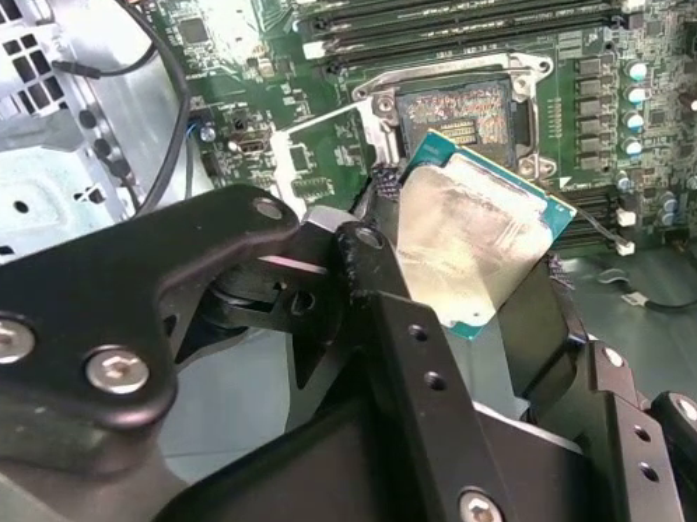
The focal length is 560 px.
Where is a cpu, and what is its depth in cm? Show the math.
Position in the image: (472, 242)
Endpoints: (398, 203), (525, 275)
Size in pixels = √((525 − 398)² + (275 − 203)²) = 146 px
True size ≈ 4.0 cm
Depth = focal length × true size / size in pixels = 560 × 4.0 / 146 = 15.3 cm
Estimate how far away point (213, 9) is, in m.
0.265
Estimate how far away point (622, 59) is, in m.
0.274
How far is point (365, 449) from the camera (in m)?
0.071
